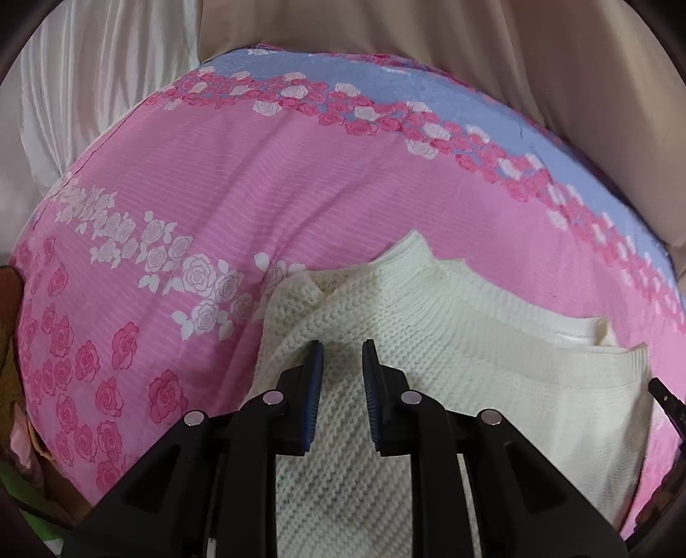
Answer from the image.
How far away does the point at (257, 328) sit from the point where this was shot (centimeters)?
Close to 15.2 centimeters.
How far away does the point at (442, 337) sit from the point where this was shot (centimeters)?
Close to 14.5 centimeters.
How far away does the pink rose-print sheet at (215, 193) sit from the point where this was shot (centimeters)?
Close to 19.6 centimeters.
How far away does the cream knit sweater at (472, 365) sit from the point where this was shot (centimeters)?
Close to 13.7 centimeters.
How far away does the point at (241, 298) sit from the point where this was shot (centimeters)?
Close to 16.0 centimeters.
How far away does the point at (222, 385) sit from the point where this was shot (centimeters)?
Close to 13.6 centimeters.
